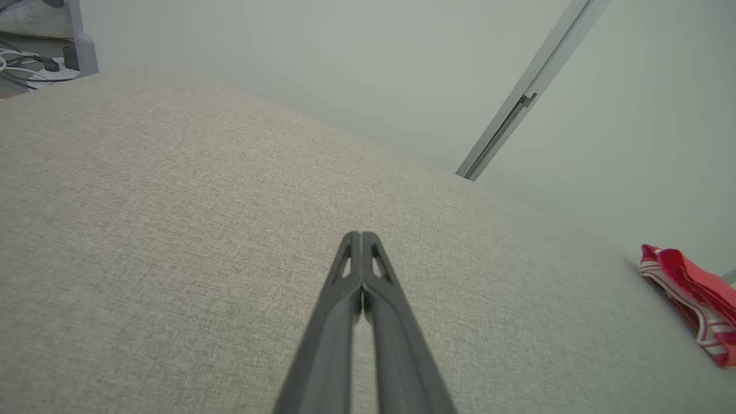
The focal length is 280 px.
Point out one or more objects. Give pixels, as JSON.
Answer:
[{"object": "garment", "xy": [693, 296]}]

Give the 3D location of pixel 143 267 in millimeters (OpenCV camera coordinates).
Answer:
(-128, 39, 162)

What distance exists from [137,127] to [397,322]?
0.995 feet

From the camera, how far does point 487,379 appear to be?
18.7 cm

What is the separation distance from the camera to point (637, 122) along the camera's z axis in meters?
0.630

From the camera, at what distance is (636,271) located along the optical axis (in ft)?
1.428

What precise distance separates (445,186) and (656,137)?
64.4 centimetres

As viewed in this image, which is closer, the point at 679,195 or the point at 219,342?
the point at 219,342

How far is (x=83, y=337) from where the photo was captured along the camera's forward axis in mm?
128

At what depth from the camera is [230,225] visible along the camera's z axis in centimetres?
20.5

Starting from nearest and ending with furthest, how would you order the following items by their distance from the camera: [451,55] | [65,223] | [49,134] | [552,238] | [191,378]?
[191,378], [65,223], [49,134], [552,238], [451,55]

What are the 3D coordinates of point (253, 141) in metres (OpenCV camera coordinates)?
(-0.120, -0.062, 0.303)

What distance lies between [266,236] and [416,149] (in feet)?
1.868

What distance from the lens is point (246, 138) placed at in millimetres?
304

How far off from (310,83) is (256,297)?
0.566 metres

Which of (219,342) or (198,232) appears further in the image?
(198,232)

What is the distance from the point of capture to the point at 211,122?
0.305 m

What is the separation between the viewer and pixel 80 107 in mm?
254
